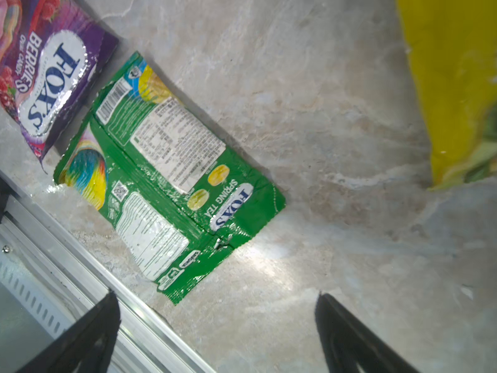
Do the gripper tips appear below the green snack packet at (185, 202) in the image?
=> yes
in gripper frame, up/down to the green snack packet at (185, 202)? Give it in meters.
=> up by 0.006
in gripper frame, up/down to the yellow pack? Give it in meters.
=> up by 0.074
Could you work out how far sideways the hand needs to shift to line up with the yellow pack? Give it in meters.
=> right by 0.123
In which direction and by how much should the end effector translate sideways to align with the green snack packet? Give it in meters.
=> left by 0.023
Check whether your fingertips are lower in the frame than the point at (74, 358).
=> no
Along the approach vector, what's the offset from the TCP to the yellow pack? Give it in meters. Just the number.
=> 0.045
